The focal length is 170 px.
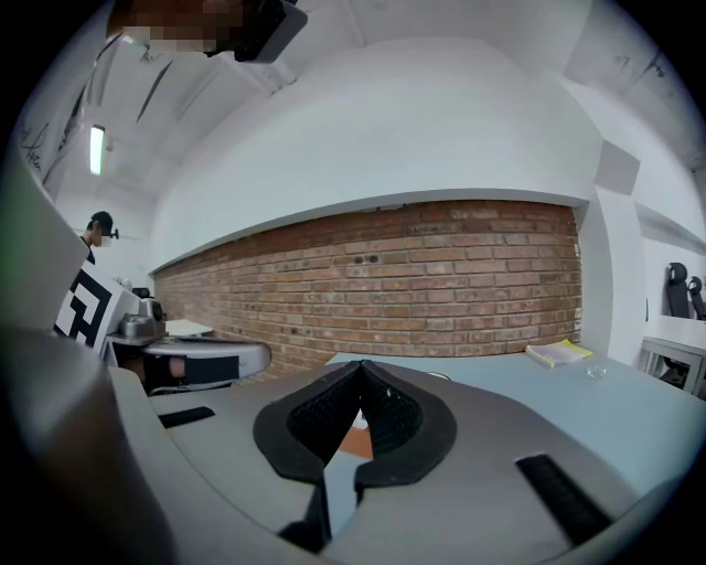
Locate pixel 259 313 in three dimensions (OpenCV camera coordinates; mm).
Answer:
(-629, 186, 939)

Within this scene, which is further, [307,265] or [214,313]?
[214,313]

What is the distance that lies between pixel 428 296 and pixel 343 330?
16.34 inches

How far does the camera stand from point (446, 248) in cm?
64.3

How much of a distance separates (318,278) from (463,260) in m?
0.668

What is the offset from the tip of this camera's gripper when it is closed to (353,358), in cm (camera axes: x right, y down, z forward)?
(-2.5, 27.9, 60.5)

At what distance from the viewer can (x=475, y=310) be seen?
0.605 metres

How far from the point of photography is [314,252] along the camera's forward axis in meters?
0.820

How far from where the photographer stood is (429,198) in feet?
1.946

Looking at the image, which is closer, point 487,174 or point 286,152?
point 487,174

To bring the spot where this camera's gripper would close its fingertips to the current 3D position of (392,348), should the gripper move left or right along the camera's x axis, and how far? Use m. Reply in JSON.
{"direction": "right", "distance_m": 0.147}

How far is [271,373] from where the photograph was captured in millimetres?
918

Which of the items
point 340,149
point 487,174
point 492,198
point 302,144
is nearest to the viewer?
point 487,174

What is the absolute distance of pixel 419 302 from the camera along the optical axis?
67.4cm

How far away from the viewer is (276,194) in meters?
0.737

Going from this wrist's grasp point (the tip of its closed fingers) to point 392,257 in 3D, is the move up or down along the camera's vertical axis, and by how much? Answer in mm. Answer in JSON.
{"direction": "up", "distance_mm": 168}

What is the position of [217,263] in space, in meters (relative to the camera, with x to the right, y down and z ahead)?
(-1.152, -0.170, 1.100)

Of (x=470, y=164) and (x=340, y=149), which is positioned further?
(x=340, y=149)

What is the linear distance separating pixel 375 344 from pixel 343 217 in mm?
617

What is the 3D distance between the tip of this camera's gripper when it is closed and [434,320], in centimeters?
64.1

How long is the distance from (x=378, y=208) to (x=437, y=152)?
340 millimetres

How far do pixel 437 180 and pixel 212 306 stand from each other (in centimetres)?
174.1

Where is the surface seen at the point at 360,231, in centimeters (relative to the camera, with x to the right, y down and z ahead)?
(-0.2, -24.6, 75.1)

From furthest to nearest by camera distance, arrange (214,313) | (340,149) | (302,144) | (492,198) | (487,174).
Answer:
1. (214,313)
2. (302,144)
3. (340,149)
4. (492,198)
5. (487,174)

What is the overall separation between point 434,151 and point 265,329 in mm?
1249

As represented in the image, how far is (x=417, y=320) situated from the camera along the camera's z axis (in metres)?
0.676

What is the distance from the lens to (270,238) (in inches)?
35.95
